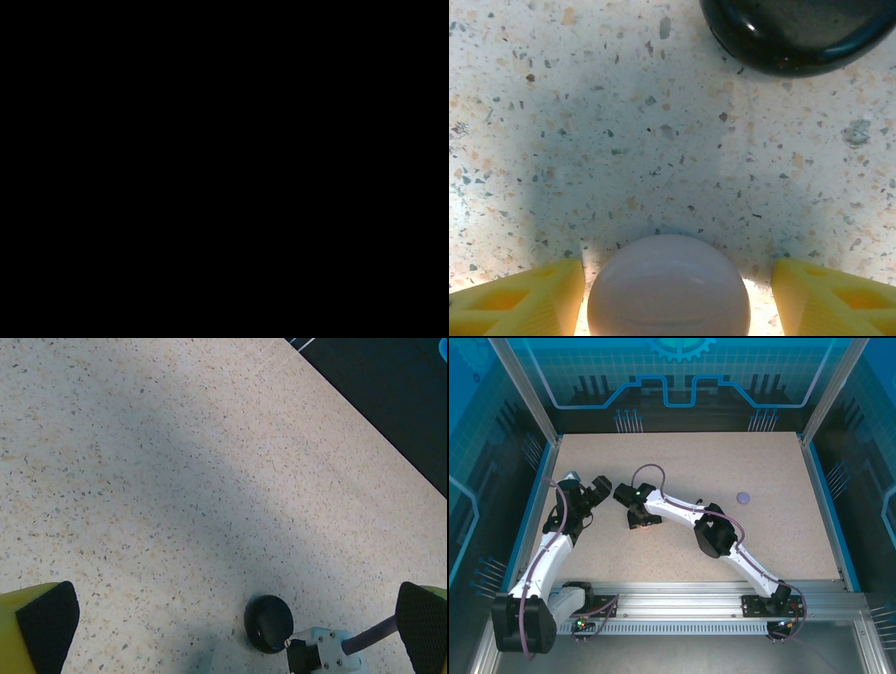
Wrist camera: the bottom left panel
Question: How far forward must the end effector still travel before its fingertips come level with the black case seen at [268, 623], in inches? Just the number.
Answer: 5.3

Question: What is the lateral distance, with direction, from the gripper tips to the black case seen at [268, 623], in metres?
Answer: 0.028 to the right

